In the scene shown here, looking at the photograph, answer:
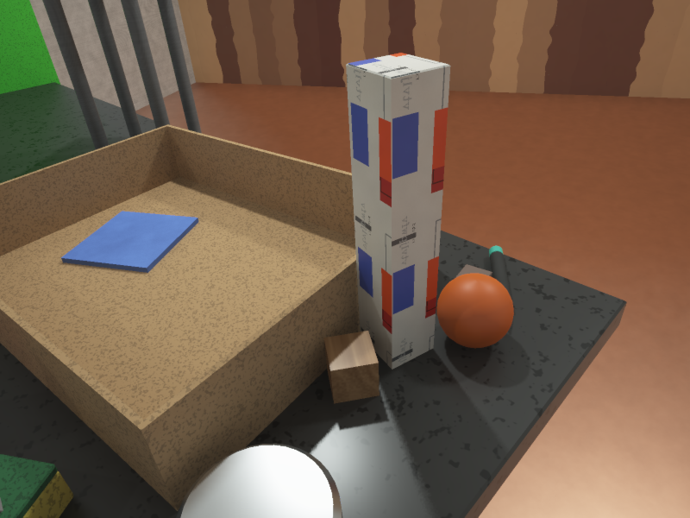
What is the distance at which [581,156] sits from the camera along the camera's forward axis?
8.044ft

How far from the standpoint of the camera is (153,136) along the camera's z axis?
0.63 metres

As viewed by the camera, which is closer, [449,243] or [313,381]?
[313,381]

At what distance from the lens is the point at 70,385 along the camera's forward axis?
1.005 ft

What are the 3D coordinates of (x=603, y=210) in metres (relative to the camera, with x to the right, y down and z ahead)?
(1.055, -0.199, 1.999)

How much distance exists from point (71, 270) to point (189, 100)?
375 mm

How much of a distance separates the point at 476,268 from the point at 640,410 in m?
1.04

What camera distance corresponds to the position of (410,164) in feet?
0.93

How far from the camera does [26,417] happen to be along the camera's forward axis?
34.9 cm

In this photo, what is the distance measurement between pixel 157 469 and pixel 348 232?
313 millimetres

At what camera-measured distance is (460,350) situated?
0.38 m

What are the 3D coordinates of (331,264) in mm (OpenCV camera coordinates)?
(-13, 6, 481)

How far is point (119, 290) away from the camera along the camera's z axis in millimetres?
465

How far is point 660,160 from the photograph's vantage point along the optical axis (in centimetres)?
236.6

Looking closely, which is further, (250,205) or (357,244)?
(250,205)

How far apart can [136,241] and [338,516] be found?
39.0 cm

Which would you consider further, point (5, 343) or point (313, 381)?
point (5, 343)

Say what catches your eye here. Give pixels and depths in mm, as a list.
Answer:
- block (352, 366): 327 mm
- tile (131, 241): 530 mm
- ball (475, 310): 347 mm
- box (398, 197): 289 mm
